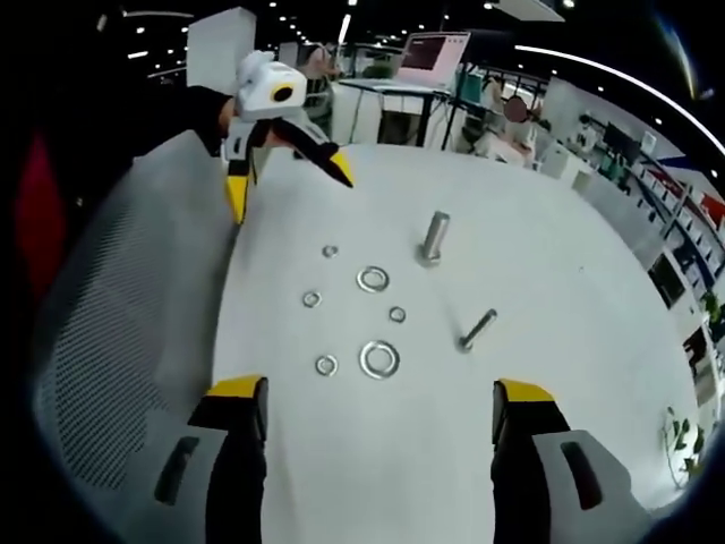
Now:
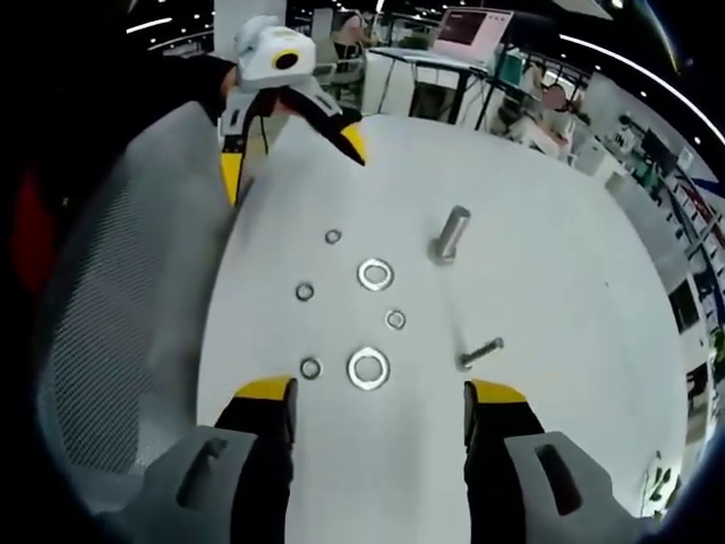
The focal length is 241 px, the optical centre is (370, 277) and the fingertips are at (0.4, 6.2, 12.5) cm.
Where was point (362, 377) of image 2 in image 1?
[374, 368]
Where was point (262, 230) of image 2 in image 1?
[261, 251]
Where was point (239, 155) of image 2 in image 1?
[244, 178]
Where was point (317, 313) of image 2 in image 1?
[325, 316]
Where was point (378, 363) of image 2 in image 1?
[388, 353]
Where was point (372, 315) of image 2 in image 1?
[374, 313]
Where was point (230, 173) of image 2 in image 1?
[237, 193]
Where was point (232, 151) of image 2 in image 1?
[238, 173]
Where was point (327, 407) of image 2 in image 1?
[344, 400]
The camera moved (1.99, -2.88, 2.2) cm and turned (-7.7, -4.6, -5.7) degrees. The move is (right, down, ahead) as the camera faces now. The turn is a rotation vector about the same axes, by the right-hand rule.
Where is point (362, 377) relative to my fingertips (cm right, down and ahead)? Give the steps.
Same point in image 1: (374, 368)
Lens distortion: small
Corrected for the turn = (374, 368) rotated by (7.7, 4.6, 5.7) degrees = (386, 334)
Shift in y = 334 - 377 = -43 px
Pixels from centre = 334 - 277 = 57 px
Depth = (focal length * move down - pixels from centre * move ahead) / shift = (241 * (-2.88) - 57 * 2.2) / (-43) = (-694.08 - 125.4) / (-43) = -819.48 / (-43) = 19.1 cm
Right of the camera ≈ -0.7 cm
Down from the camera ≈ 8.4 cm
Offset = (right, down, depth) - fingertips = (-0.7, 8.4, 19.1) - (0.4, 6.2, 12.5) = (-1.1, 2.2, 6.6) cm
Is that point where the fingertips would close? no
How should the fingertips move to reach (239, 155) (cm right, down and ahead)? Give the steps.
Same point in image 1: (244, 178)
Lens distortion: too large to triangulate
Depth by eye ≈ 17.4 cm
Right of the camera ≈ -11.8 cm
Down from the camera ≈ -11.0 cm
Offset = (right, down, depth) - fingertips = (-11.8, -11.0, 17.4) - (0.4, 6.2, 12.5) = (-12.2, -17.2, 4.9) cm
Is that point where the fingertips would close? no
